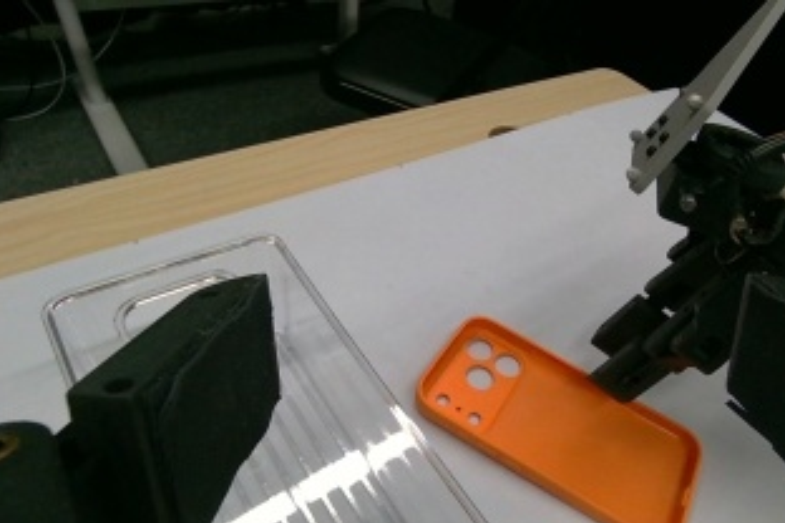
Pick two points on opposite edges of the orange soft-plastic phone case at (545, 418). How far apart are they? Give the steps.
Physical size ≈ 15.6 cm
Edge pixels: (439, 357), (691, 504)
Size in pixels = √((691 - 439)² + (504 - 357)²) = 292 px
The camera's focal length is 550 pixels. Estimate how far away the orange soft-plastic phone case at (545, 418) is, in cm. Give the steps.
Depth = focal length × physical size / size in pixels = 550 × 15.6 / 292 = 29.4 cm
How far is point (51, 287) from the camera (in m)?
0.308
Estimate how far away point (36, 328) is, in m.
0.290
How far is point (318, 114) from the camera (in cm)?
161.9
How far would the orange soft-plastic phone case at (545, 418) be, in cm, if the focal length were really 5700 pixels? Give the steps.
Depth = focal length × physical size / size in pixels = 5700 × 15.6 / 292 = 304.5 cm
